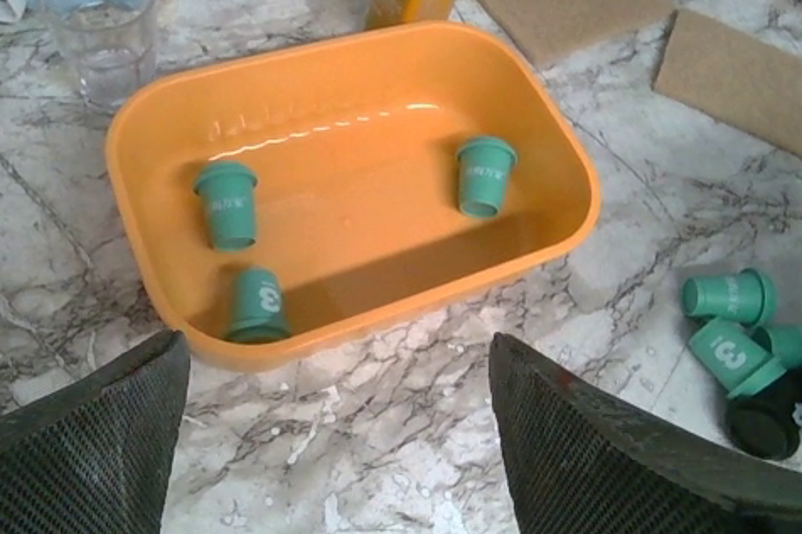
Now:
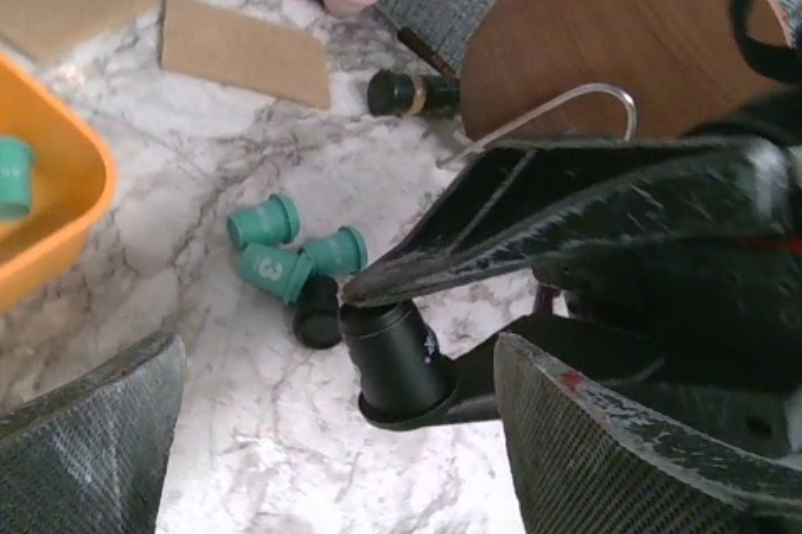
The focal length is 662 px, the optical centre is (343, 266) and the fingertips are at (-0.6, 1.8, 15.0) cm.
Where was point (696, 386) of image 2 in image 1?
out of view
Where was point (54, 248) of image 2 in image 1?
[524, 268]
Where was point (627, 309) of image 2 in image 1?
out of view
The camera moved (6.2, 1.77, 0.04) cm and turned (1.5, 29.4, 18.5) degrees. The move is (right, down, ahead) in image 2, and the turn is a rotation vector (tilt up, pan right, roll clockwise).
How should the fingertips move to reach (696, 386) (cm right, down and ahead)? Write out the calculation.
In image 1: out of view, so can't triangulate
Estimated depth ≈ 19.5 cm
Right of the camera = (x - centre x) · depth / focal length = (696 - 343) · 19.5 / 662 = 10.4 cm
Down from the camera = (y - centre y) · depth / focal length = (386 - 266) · 19.5 / 662 = 3.5 cm
Offset = (right, down, depth) - fingertips = (10.4, 3.5, 19.5) - (-0.6, 1.8, 15.0) = (11.0, 1.7, 4.5) cm
Between the fingers? no
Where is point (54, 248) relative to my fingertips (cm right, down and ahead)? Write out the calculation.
In image 1: (524, 268)
Lens distortion: small
With the camera's turn undone = (524, 268) rotated by (-1.5, -29.4, -18.5) degrees = (177, 284)
Shift in x = 177 - 54 = 123 px
Pixels from centre = 177 - 343 = -166 px
Depth = (focal length · move right - pixels from centre · move ahead) / shift = (662 · 6.2 - (-166) · 0.04) / 123 = (4104.4 - (-6.64)) / 123 = 4111.04 / 123 = 33.4 cm
Right of the camera = (x - centre x) · depth / focal length = (54 - 343) · 33.4 / 662 = -14.6 cm
Down from the camera = (y - centre y) · depth / focal length = (248 - 266) · 33.4 / 662 = -0.9 cm
Offset = (right, down, depth) - fingertips = (-14.6, -0.9, 33.4) - (-0.6, 1.8, 15.0) = (-14.0, -2.7, 18.4) cm
Between the fingers? no
